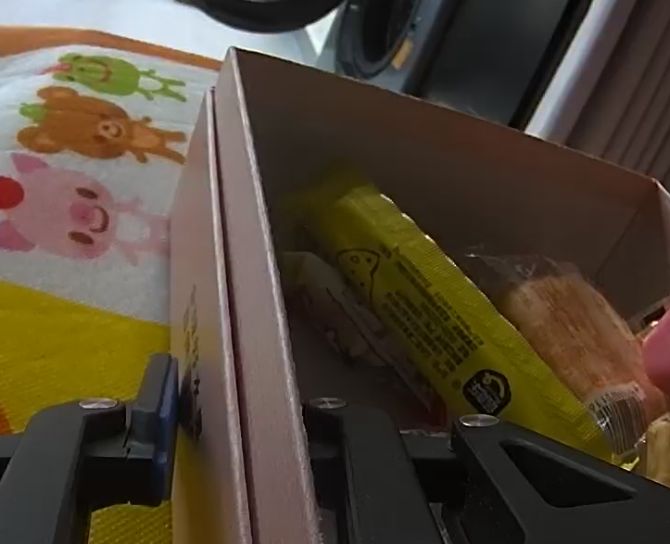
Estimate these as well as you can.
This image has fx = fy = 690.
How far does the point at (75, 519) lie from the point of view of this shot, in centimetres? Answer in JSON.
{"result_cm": 7.0}

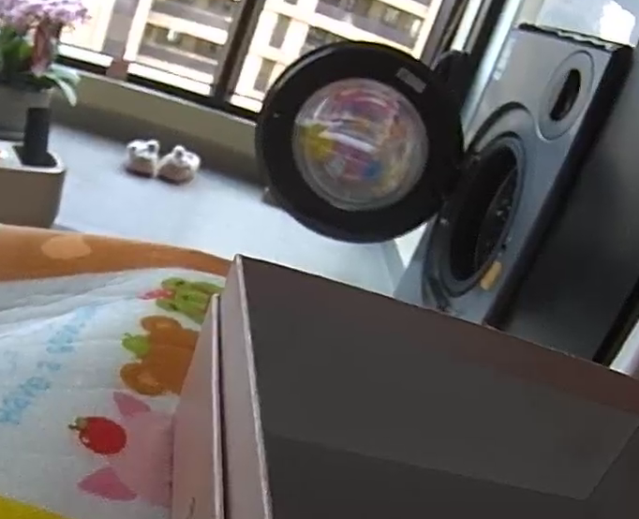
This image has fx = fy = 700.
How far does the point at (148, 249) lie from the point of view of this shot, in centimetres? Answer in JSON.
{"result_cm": 39.1}

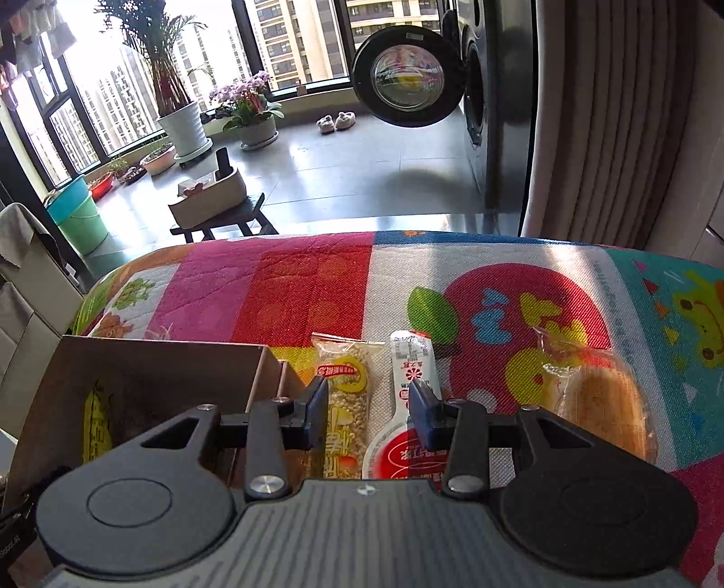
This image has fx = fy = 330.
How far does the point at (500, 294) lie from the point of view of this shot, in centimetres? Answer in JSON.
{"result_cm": 22.2}

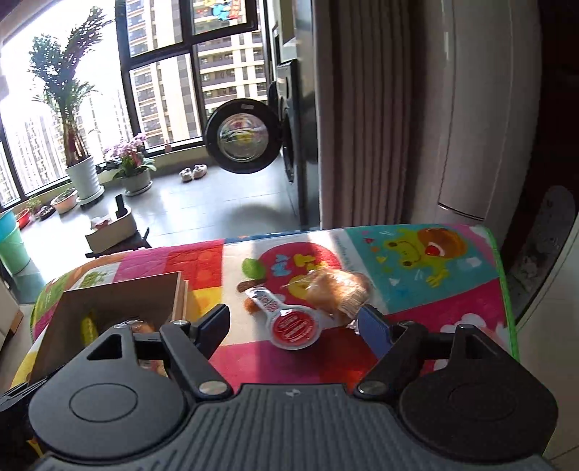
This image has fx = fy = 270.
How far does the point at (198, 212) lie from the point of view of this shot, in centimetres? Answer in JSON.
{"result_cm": 167.0}

